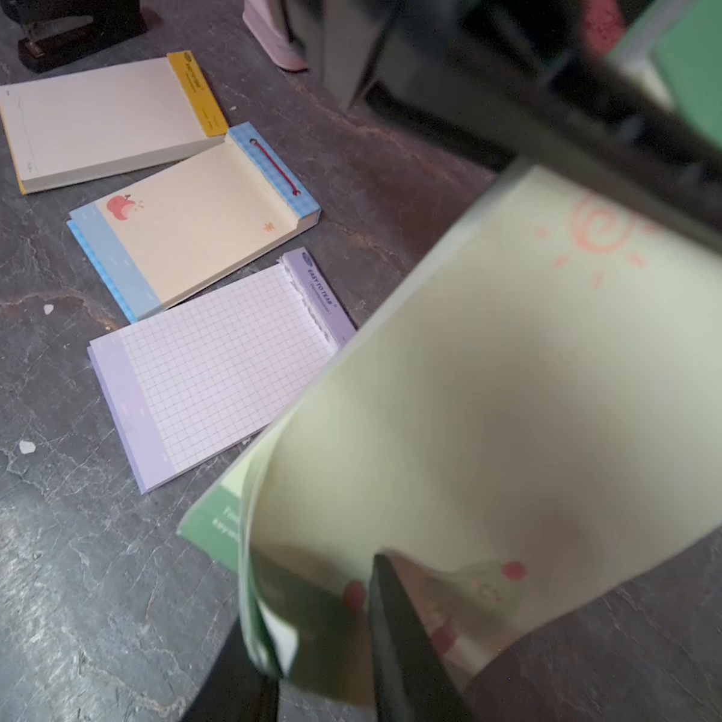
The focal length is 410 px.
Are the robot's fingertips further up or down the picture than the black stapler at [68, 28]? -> down
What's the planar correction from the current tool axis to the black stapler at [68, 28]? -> left by 20.6 centimeters, up by 16.1 centimeters
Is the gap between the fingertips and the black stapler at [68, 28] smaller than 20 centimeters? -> no
